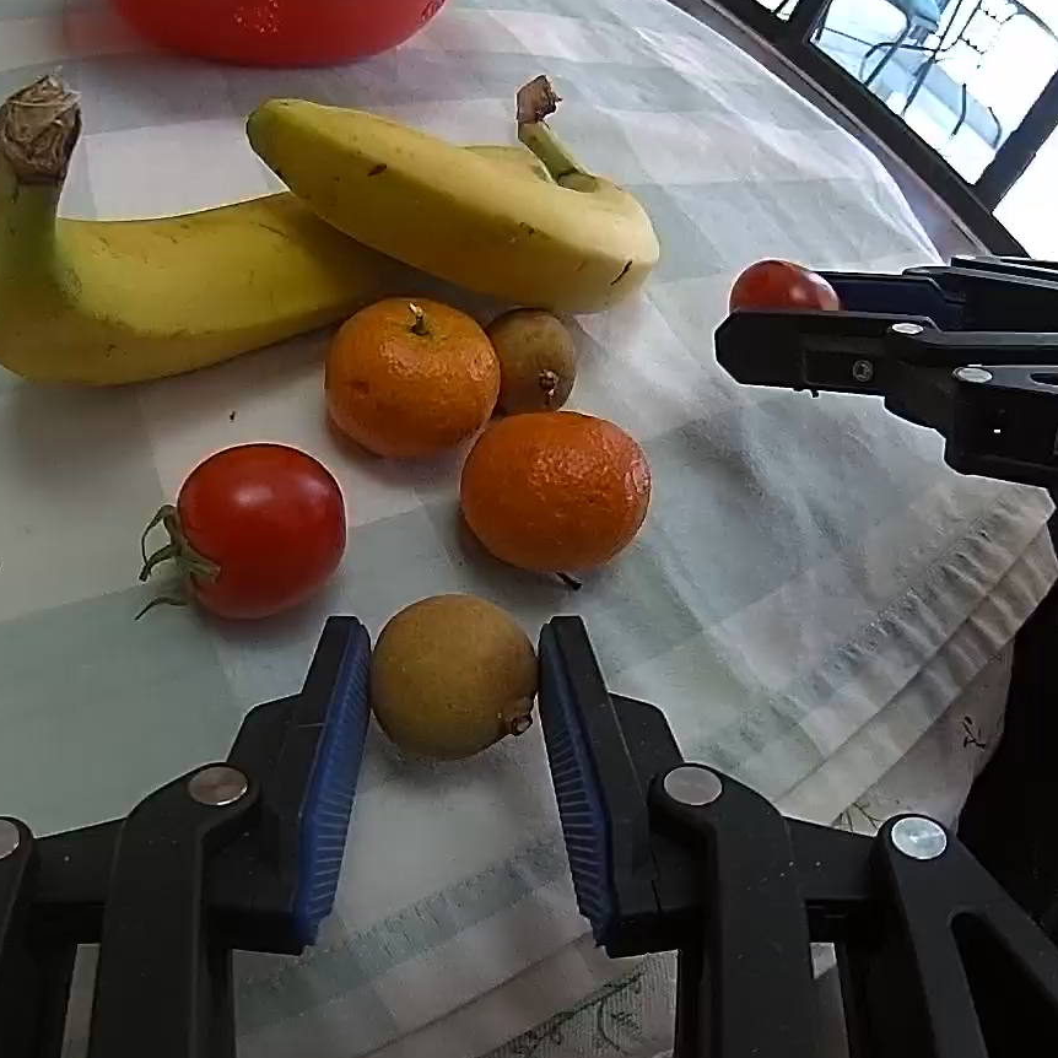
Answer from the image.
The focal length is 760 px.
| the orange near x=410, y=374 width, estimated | 0.037 m |
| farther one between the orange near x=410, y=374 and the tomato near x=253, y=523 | the orange |
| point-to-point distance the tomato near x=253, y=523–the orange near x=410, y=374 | 0.048 m |
